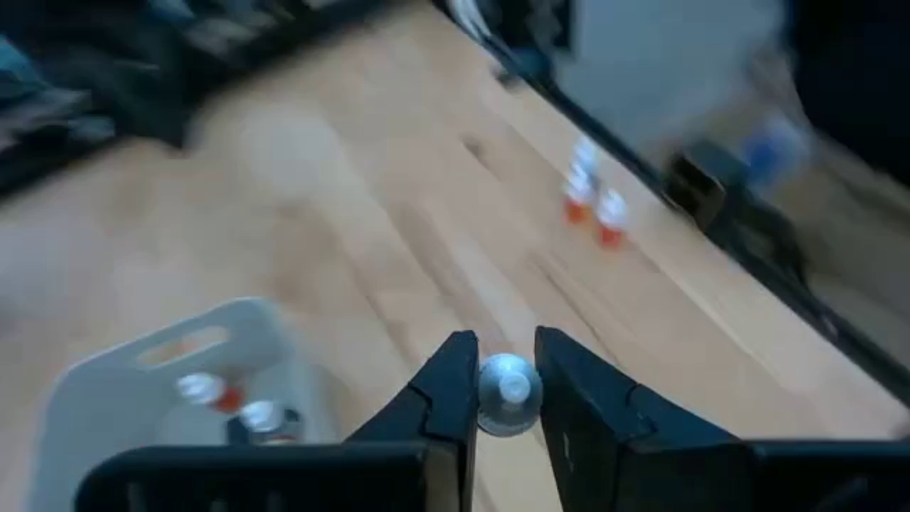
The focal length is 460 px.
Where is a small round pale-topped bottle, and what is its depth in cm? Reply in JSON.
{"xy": [506, 394], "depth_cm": 9.1}
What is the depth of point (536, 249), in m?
0.355
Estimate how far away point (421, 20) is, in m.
0.551
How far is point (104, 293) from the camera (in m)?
0.399
